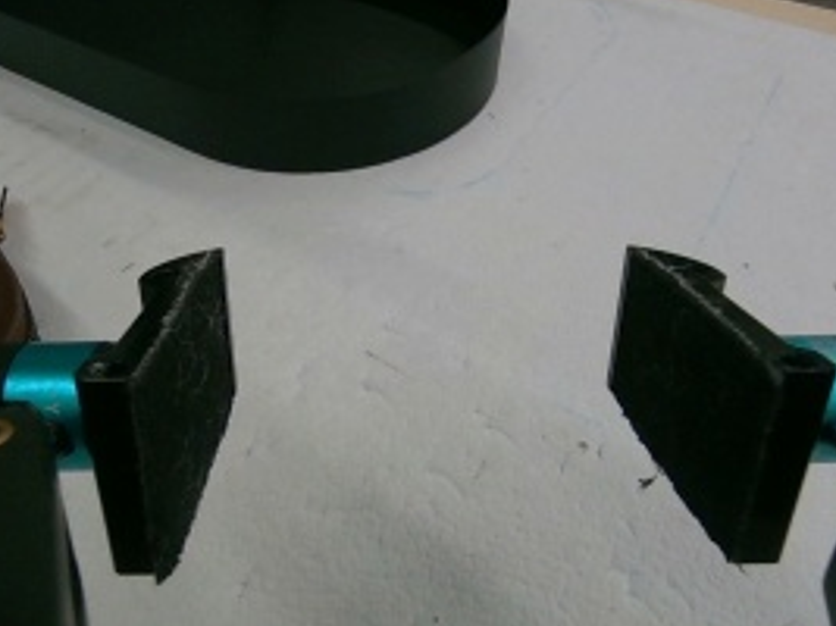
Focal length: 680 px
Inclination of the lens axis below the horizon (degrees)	48
